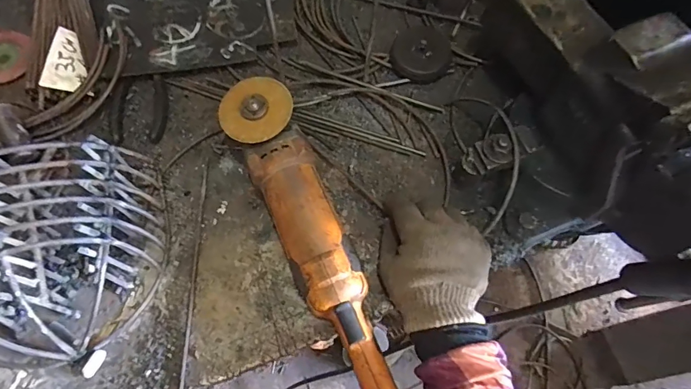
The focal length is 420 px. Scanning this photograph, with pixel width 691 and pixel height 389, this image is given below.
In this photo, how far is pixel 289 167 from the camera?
1.427 feet

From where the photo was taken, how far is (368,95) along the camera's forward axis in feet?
1.800

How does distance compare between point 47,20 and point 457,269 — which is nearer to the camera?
point 457,269

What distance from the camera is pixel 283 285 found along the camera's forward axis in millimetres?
451

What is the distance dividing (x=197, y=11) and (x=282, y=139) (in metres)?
0.280

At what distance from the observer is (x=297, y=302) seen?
44.2cm

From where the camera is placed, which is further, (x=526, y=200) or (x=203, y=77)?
(x=203, y=77)

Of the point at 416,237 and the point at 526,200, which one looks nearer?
the point at 416,237

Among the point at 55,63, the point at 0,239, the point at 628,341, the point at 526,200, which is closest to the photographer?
the point at 0,239

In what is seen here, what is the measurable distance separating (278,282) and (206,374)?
0.111 meters

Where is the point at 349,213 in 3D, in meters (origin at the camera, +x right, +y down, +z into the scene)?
(0.004, 0.022, 0.487)

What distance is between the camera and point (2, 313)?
0.394 meters

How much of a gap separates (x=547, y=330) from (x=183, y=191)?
1.187 metres

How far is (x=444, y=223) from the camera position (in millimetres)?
409

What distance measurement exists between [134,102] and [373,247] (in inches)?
14.22

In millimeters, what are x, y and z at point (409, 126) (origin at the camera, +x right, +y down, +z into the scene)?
(82, -87, 533)

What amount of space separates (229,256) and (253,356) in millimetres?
110

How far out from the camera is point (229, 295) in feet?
1.466

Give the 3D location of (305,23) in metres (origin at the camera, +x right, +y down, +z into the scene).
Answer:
(-0.056, -0.239, 0.586)

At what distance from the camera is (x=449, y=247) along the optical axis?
39.6cm

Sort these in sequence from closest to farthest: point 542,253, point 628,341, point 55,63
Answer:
point 55,63 < point 628,341 < point 542,253

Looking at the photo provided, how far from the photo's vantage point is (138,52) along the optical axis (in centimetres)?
54.8

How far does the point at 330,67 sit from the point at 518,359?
3.569 ft
